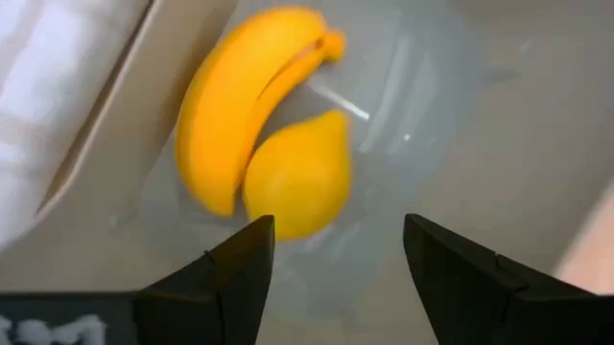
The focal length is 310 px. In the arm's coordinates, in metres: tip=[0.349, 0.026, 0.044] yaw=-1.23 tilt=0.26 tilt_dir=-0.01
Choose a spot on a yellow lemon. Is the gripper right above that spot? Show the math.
Yellow lemon: at (299, 178)
Where the gripper would land: (332, 217)
Error right in the image ≈ -0.013 m
Error up in the image ≈ 0.016 m
Image right, in the arm's axes = (cos(yaw), sin(yaw)) = (cos(-1.23), sin(-1.23)) = (0.334, -0.942)
Image up, in the arm's axes = (-sin(yaw), cos(yaw)) = (0.942, 0.334)
Move = error right × image right + error up × image up = -0.013 × (0.334, -0.942) + 0.016 × (0.942, 0.334) = (0.011, 0.018) m
New position = tip + move = (0.349, 0.026) + (0.011, 0.018) = (0.360, 0.044) m
Length of the move = √(0.011² + 0.018²) = 0.021 m
Lined up (within 0.02 m)? 0.021 ≥ 0.02, so no
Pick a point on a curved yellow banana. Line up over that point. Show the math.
Curved yellow banana: at (240, 105)
Where the gripper would land: (332, 217)
Error right in the image ≈ -0.035 m
Error up in the image ≈ 0.043 m
Image right, in the arm's axes = (cos(yaw), sin(yaw)) = (cos(-1.23), sin(-1.23)) = (0.334, -0.942)
Image up, in the arm's axes = (-sin(yaw), cos(yaw)) = (0.942, 0.334)
Move = error right × image right + error up × image up = -0.035 × (0.334, -0.942) + 0.043 × (0.942, 0.334) = (0.029, 0.047) m
New position = tip + move = (0.349, 0.026) + (0.029, 0.047) = (0.378, 0.073) m
Length of the move = √(0.029² + 0.047²) = 0.055 m
Already lined up (within 0.02 m)? 0.055 ≥ 0.02, so no
